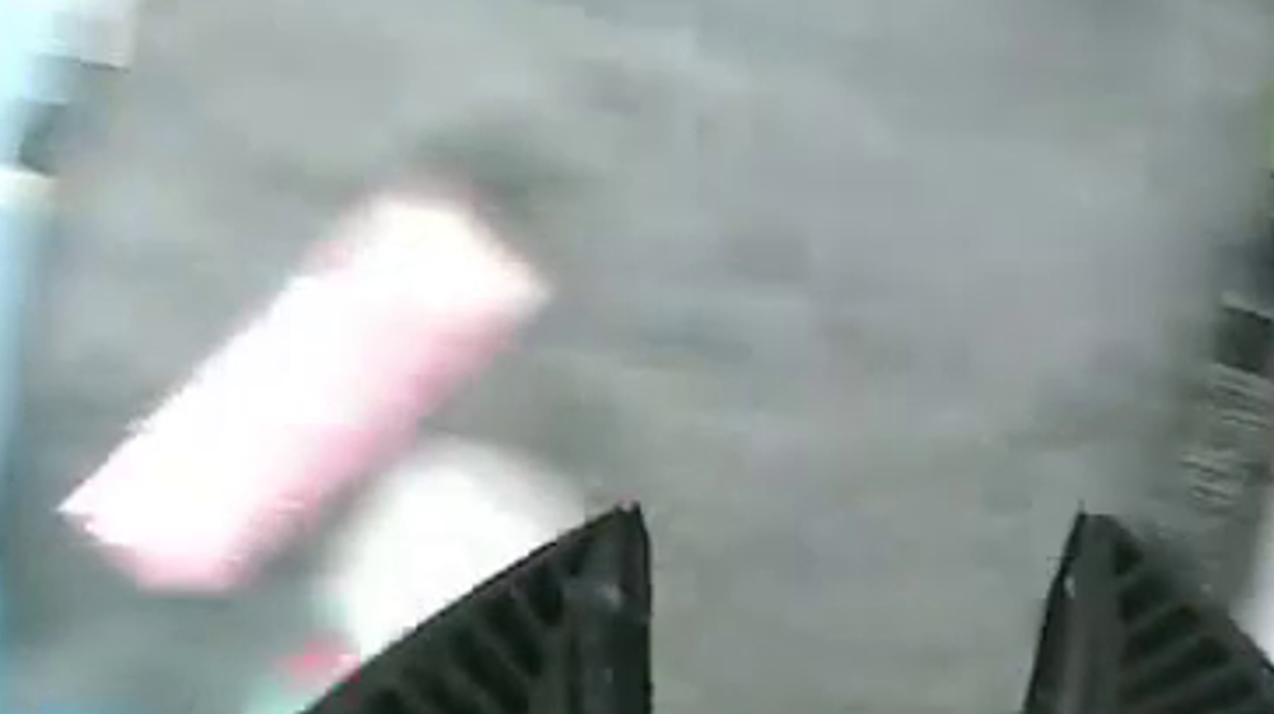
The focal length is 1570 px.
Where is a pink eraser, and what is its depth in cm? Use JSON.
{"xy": [414, 292], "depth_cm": 19.1}
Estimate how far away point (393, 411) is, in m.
0.197
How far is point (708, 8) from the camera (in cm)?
18.1
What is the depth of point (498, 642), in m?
0.112
